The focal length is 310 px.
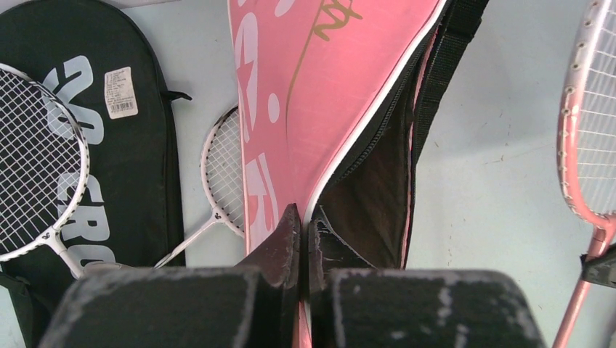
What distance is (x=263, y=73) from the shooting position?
175 millimetres

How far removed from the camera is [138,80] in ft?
1.229

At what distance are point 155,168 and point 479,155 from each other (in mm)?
403

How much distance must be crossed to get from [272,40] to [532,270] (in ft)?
1.333

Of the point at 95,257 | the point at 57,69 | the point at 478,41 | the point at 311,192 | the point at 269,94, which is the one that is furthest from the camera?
the point at 478,41

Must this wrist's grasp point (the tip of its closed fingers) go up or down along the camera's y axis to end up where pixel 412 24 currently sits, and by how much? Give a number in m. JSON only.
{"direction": "up", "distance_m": 0.084}

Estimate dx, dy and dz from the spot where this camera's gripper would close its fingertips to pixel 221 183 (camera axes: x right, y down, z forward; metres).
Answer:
(-0.105, -0.008, 0.226)

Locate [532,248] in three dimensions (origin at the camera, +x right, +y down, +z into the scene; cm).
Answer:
(27.6, 9.1, 38.3)

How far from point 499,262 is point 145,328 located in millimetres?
436

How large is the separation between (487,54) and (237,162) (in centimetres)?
37.1

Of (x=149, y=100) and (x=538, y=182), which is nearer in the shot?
(x=149, y=100)

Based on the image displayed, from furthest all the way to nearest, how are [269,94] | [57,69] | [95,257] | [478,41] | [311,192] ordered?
[478,41] → [57,69] → [95,257] → [269,94] → [311,192]

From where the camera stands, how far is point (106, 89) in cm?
37.4

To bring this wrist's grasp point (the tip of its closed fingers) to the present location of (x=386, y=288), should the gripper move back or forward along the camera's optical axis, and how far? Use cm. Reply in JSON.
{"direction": "back", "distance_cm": 11.6}

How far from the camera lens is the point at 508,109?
417 millimetres

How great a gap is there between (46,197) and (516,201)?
1.849 feet

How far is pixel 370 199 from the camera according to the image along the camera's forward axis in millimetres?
294

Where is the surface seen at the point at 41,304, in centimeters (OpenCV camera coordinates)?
(-29.3, 14.1, 33.9)

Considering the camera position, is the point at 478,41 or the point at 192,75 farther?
the point at 478,41

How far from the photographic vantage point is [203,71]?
40.5cm

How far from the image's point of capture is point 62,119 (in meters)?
0.367

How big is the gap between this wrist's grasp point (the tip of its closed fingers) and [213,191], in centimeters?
25.0

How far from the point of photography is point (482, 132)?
0.409 m

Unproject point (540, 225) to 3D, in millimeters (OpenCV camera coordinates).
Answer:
(291, 64, 389)

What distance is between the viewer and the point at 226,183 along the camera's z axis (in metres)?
0.376

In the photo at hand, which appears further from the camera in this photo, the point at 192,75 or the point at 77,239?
the point at 192,75

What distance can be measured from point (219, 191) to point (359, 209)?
0.562ft
